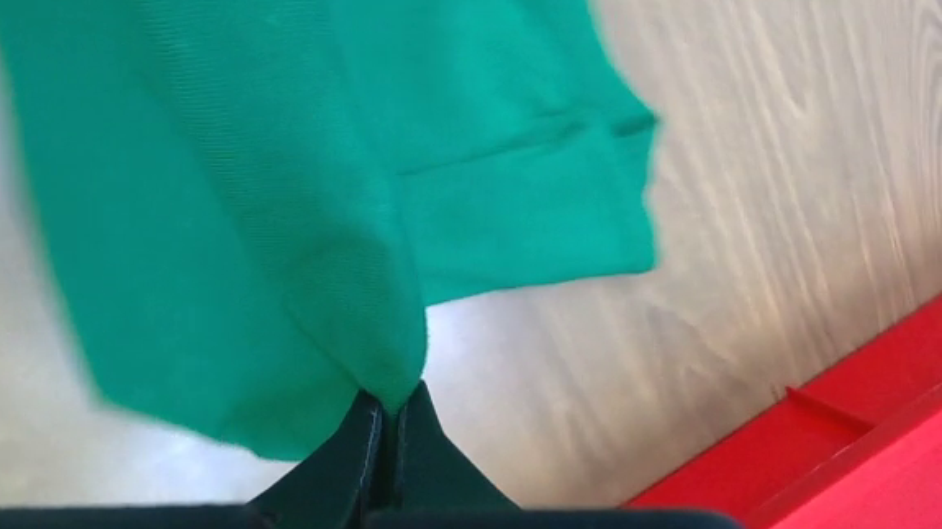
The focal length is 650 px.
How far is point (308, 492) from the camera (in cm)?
8.5
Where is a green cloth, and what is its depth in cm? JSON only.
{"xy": [307, 126], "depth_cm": 16.0}
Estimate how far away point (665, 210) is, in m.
0.292
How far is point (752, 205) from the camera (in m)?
0.302
